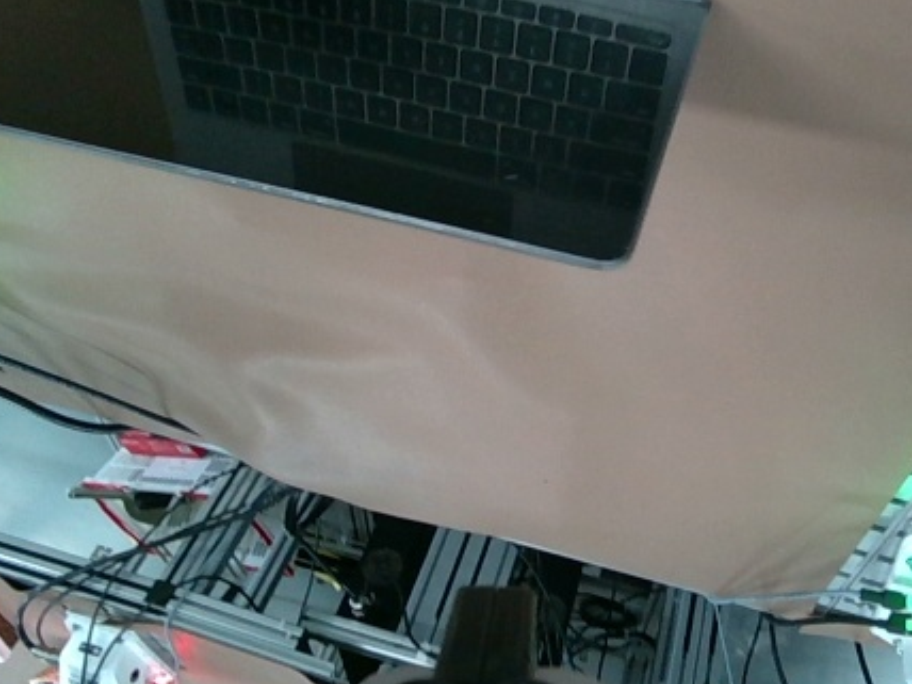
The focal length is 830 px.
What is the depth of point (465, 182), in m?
0.254
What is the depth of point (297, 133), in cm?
26.8
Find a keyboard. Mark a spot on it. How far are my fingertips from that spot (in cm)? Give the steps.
Where the fingertips would meet: at (498, 636), depth ~ 16.4 cm
Keyboard: at (512, 92), depth ~ 29.9 cm
Ahead = object depth - fingertip depth = 29.9 - 16.4 = 13.5 cm
Right of the fingertips ~ -0.4 cm
Down from the fingertips ~ -14.8 cm
Straight-line distance = sqrt(ahead**2 + right**2 + down**2) = sqrt(13.5**2 + (-0.4)**2 + (-14.8)**2) = 20.0 cm
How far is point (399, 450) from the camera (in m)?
0.730
